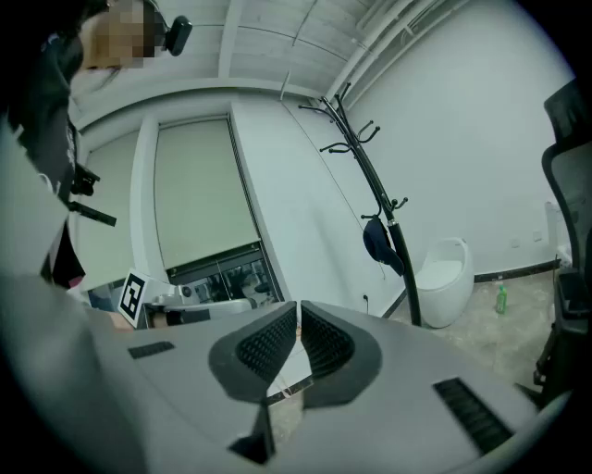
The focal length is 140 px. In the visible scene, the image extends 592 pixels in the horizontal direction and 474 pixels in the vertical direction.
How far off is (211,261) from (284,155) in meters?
1.05

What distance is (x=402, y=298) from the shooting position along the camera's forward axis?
4.304 ft

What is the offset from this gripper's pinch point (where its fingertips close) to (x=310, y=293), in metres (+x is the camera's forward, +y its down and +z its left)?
(0.834, 0.370, -0.101)

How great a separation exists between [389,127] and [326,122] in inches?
31.14

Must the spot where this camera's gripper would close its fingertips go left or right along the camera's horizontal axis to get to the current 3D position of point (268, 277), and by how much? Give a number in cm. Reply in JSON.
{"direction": "left", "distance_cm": 22.4}

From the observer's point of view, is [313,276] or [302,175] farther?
[302,175]

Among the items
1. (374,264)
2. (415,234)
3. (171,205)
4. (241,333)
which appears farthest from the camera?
(415,234)

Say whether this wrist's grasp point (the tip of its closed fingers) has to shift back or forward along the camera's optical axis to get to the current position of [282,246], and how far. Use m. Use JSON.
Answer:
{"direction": "forward", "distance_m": 0.833}

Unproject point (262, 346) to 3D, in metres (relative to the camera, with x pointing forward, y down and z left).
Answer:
(0.068, 0.066, 0.020)

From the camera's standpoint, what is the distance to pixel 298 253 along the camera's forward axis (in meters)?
0.97

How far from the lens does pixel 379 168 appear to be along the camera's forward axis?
5.086 feet

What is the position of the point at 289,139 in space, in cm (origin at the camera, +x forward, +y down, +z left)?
(118.5, -90.6, 6.8)

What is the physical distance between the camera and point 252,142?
1025 millimetres

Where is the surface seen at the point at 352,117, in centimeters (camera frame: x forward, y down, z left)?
(155.1, -164.9, -78.5)

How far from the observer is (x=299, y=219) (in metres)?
1.03

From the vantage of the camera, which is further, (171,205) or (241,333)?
(171,205)

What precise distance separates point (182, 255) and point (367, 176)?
4.154 feet

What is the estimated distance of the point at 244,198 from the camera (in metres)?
1.11

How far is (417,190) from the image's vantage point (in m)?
1.23

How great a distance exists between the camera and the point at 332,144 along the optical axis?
2.253ft

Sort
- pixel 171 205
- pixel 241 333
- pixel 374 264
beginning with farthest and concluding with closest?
1. pixel 374 264
2. pixel 171 205
3. pixel 241 333

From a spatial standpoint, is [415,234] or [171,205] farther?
[415,234]

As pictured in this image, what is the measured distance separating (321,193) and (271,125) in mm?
845

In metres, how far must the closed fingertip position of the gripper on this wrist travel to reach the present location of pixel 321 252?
0.97

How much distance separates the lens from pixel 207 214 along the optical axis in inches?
38.27

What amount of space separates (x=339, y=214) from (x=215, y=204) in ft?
3.40

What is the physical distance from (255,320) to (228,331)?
0.061ft
